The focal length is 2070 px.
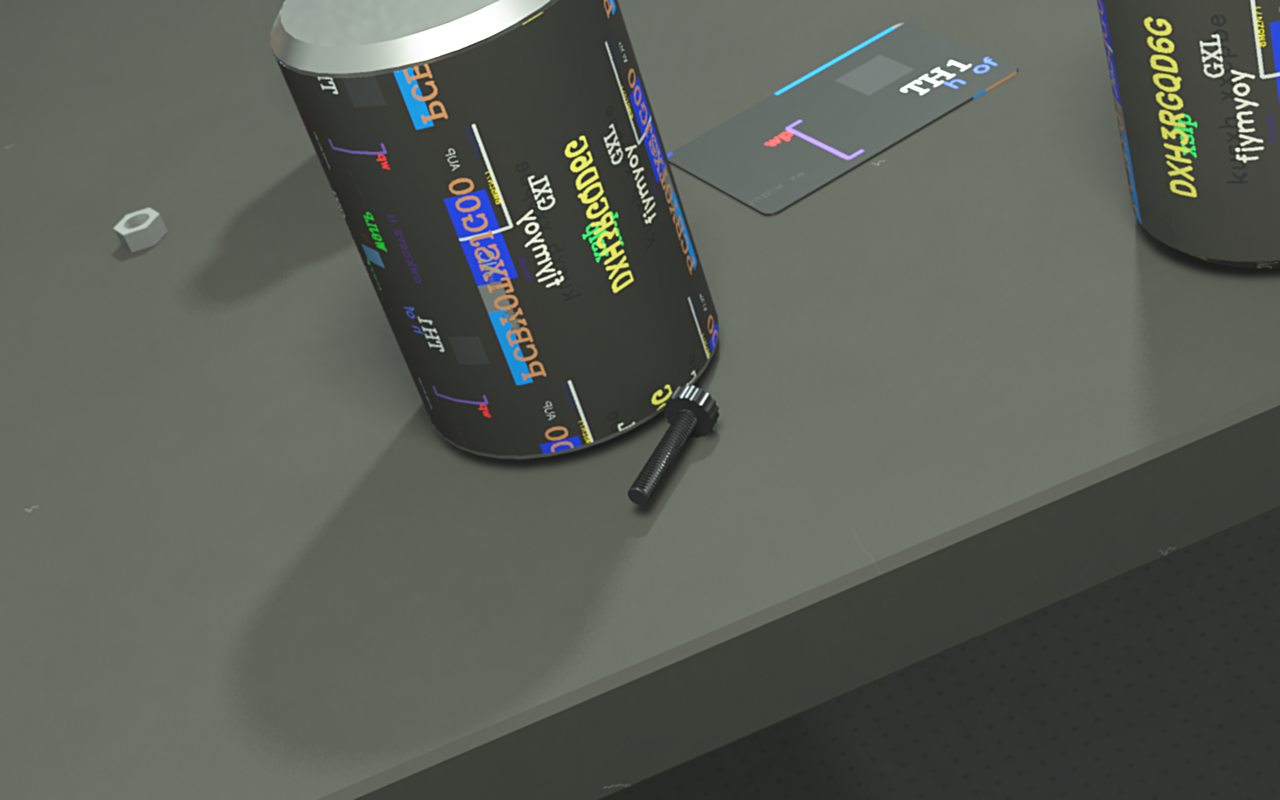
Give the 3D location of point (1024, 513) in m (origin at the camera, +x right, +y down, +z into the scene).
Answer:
(0.078, 0.023, 0.421)

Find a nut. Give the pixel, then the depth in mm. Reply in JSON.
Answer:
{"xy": [140, 230], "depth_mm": 623}

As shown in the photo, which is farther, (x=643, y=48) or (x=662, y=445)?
(x=643, y=48)

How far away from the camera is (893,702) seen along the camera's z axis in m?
1.722

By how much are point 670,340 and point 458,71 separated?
0.087m

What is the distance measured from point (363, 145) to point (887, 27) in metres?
0.224

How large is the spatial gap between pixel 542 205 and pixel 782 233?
0.356 ft

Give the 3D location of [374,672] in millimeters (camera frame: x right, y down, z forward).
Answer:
(-56, 57, 436)

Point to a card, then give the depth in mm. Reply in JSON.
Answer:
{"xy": [839, 117], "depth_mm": 569}

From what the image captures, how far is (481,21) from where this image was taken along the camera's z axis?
0.416 m

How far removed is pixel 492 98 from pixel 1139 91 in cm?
14.0

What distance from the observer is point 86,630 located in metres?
0.477

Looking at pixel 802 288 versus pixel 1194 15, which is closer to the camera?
pixel 1194 15

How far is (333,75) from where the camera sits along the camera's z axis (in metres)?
0.423

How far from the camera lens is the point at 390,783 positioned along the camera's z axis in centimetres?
41.0

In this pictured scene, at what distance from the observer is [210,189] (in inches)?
25.48

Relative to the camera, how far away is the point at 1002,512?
42.1 cm

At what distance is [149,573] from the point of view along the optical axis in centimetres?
48.8

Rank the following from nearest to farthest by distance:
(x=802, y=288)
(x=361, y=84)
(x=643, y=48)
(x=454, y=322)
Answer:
(x=361, y=84), (x=454, y=322), (x=802, y=288), (x=643, y=48)
